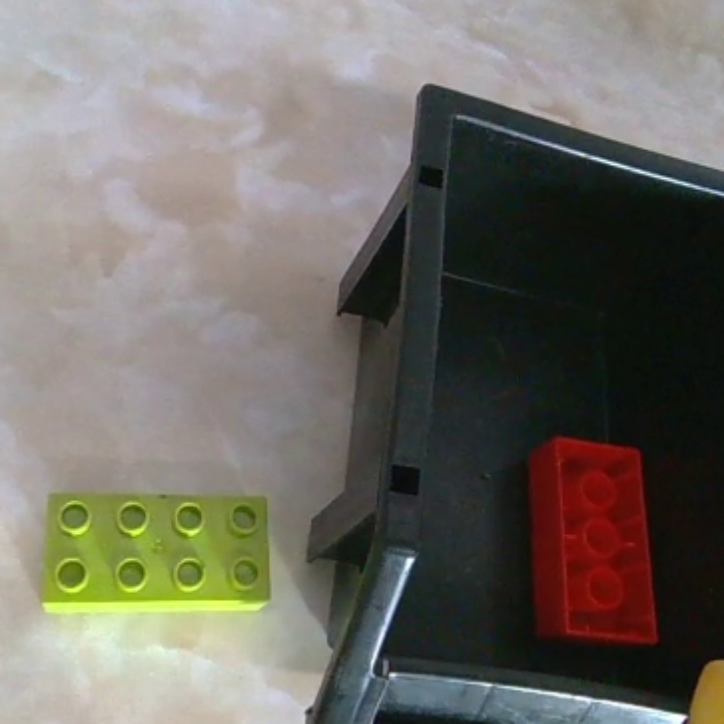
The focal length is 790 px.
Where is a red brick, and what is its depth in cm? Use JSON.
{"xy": [593, 539], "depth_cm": 25.5}
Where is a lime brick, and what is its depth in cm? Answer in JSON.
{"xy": [158, 551], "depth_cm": 22.2}
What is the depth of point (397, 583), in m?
0.181
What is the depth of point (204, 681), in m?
0.232
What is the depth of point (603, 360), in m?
0.306
